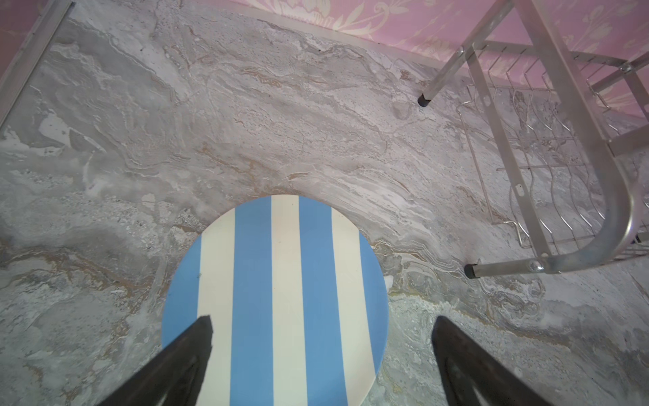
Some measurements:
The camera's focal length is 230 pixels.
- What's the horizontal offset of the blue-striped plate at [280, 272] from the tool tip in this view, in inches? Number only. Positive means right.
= -1.5
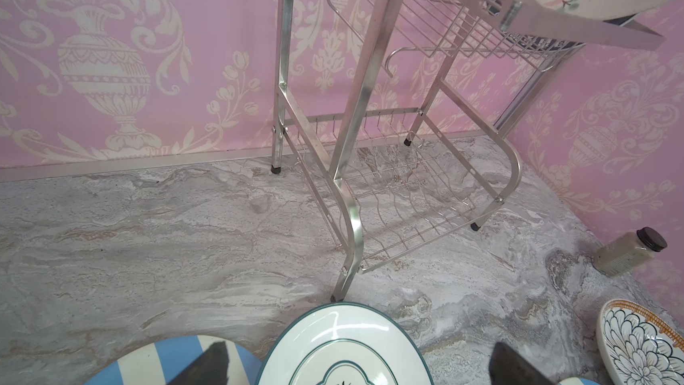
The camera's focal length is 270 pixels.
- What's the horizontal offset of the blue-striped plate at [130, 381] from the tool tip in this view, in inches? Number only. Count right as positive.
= -8.2
